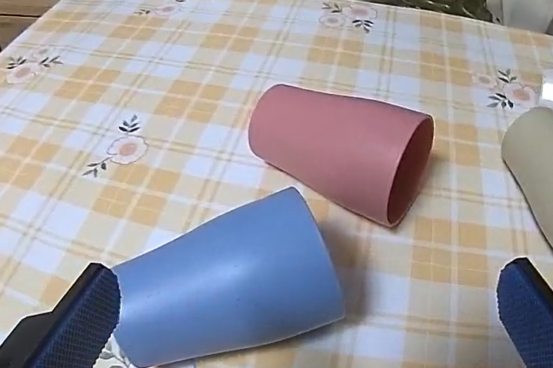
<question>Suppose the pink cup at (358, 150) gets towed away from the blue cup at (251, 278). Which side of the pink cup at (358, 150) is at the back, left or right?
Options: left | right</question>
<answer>left</answer>
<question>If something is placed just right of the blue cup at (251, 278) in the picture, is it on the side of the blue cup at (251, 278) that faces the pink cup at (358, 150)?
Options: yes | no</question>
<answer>yes</answer>
